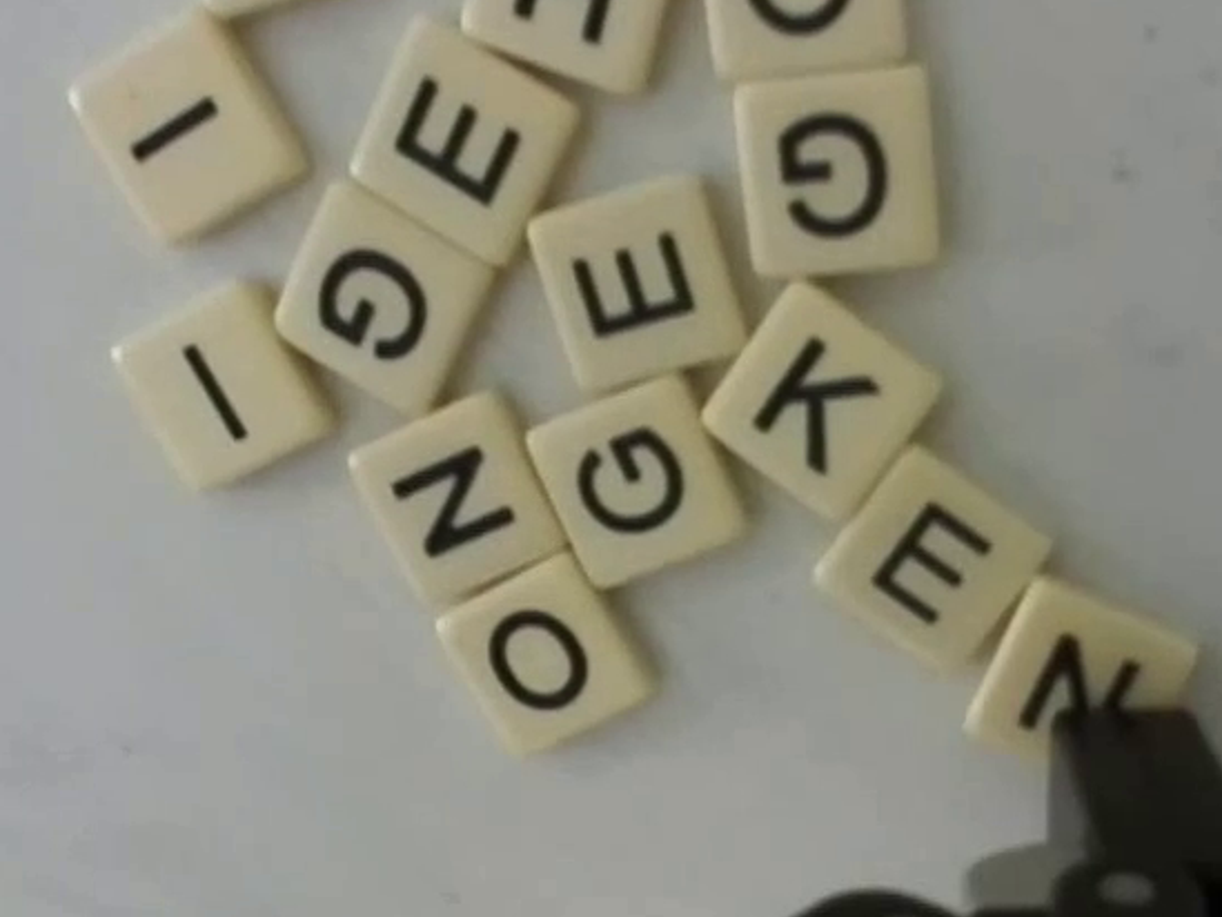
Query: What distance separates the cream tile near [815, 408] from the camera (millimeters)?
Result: 169 millimeters
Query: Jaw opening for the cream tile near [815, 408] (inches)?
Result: 0.7 inches
